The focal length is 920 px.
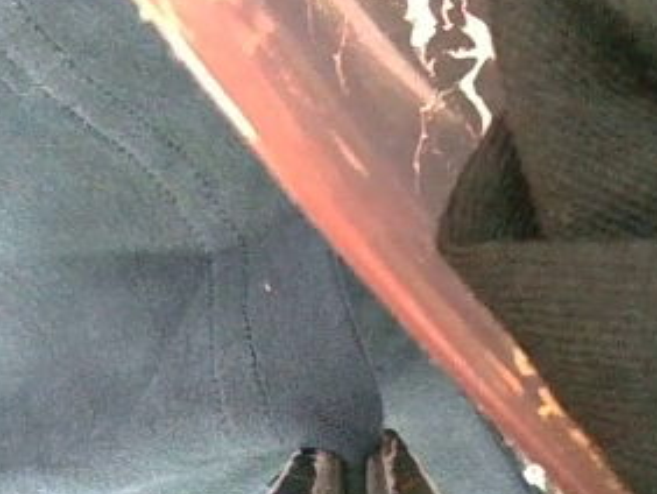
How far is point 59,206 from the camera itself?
0.510 ft

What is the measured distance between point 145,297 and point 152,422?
2.2 centimetres

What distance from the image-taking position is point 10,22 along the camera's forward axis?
0.483 feet

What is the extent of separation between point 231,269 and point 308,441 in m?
0.031

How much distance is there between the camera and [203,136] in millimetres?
148

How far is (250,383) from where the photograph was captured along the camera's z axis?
15.0cm

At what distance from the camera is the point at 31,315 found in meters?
0.164

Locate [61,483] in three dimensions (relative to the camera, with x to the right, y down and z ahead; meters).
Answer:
(-0.049, 0.043, 0.166)

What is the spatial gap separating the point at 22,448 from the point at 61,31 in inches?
2.96

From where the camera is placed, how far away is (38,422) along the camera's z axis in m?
0.166

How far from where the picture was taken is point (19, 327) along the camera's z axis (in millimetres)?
165

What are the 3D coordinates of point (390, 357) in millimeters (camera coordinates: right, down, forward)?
(10, 18, 149)

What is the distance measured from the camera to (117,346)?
16.1 cm

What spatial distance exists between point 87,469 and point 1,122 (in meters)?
0.062

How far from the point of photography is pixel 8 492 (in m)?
0.169

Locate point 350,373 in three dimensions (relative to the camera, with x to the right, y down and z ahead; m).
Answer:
(0.004, 0.020, 0.145)
